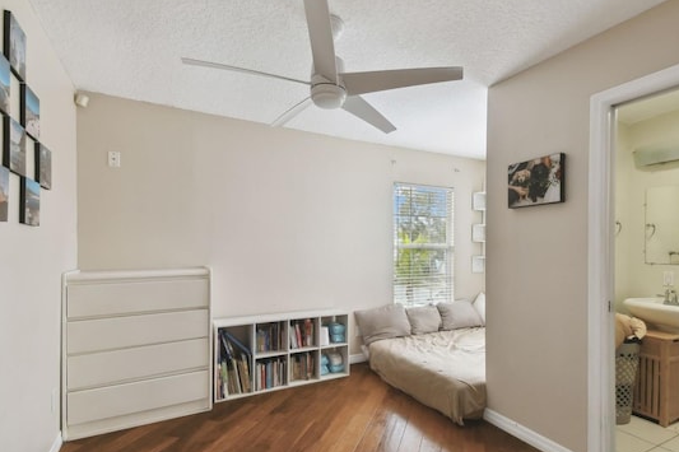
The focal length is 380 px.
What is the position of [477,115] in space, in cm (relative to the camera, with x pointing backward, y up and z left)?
(-328, 97, -122)

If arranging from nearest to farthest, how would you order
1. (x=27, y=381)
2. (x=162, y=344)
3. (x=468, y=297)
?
1. (x=27, y=381)
2. (x=162, y=344)
3. (x=468, y=297)

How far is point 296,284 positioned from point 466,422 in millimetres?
1957

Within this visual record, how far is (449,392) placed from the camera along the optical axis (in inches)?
105

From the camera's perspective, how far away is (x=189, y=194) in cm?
336

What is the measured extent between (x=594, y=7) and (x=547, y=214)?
110 centimetres

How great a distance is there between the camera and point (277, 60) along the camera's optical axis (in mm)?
2416

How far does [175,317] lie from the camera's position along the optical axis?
9.41 feet

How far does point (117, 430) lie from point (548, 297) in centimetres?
300

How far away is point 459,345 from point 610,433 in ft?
5.66

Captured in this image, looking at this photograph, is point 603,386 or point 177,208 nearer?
point 603,386

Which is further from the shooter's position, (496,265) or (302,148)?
(302,148)

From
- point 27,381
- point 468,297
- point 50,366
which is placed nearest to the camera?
point 27,381

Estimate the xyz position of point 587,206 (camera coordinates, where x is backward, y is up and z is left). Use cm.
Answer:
(-203, 11, -139)

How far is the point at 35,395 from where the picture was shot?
2.01 m

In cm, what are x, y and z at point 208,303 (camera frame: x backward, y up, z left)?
(-297, -60, 100)

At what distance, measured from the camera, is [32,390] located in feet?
6.48

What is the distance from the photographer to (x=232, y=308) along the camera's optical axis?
3490 mm

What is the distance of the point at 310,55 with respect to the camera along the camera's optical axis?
234cm

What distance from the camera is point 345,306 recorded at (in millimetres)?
4015

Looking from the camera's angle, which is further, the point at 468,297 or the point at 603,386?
the point at 468,297

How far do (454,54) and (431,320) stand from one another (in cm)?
283

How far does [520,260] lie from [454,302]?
2.18 meters
